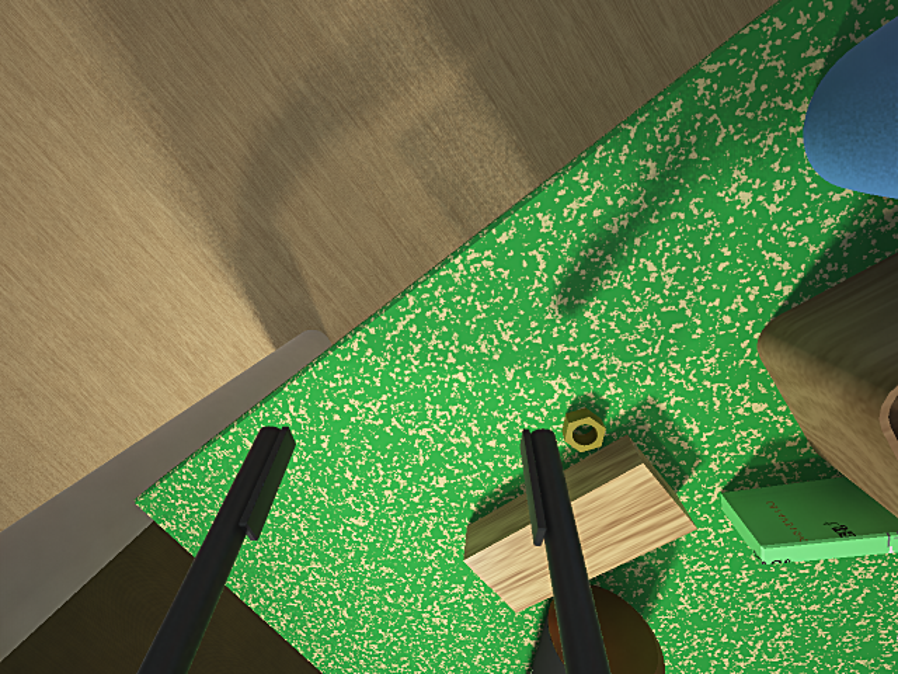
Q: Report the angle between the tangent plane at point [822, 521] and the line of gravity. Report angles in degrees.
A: 0
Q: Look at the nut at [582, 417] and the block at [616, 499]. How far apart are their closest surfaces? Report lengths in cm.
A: 0.7
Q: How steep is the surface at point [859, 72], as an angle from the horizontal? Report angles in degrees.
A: 83
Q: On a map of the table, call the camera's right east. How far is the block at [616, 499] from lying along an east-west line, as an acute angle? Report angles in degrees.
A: 41
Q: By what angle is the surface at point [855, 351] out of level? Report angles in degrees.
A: 90
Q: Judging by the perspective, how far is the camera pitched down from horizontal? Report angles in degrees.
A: 69
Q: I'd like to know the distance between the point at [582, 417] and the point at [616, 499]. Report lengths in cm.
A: 3.7
